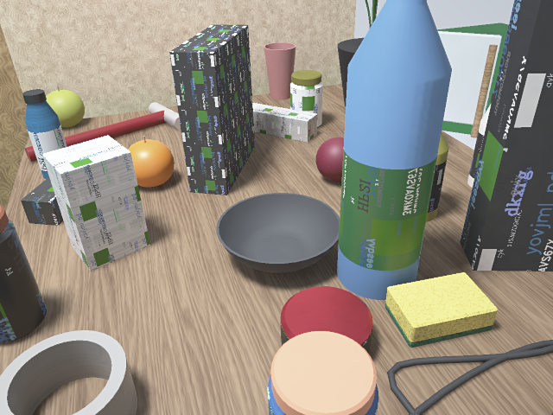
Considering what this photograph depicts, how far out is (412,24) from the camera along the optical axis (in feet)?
1.20

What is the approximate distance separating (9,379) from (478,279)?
0.46 metres

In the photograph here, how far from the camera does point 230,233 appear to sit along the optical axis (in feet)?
1.85

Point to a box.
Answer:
[284,123]

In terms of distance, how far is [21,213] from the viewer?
66.1cm

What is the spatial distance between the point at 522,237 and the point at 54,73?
36.30 inches

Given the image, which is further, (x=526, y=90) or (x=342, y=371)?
(x=526, y=90)

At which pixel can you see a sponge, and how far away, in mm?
(439, 309), 438 mm

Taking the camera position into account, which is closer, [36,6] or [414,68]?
[414,68]

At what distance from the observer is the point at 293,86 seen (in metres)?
0.85

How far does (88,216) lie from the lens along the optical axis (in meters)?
0.52

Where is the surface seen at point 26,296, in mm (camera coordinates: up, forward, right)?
(-85, 446, -239)

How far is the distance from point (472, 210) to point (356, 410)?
1.111ft

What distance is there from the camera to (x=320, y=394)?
10.73 inches

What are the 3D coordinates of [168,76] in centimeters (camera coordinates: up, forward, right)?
(29.5, 105.1, -24.3)

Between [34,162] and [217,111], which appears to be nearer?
[217,111]

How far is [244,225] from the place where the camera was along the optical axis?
58.6 cm

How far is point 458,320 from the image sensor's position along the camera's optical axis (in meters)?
0.43

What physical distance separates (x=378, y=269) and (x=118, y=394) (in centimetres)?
26.4
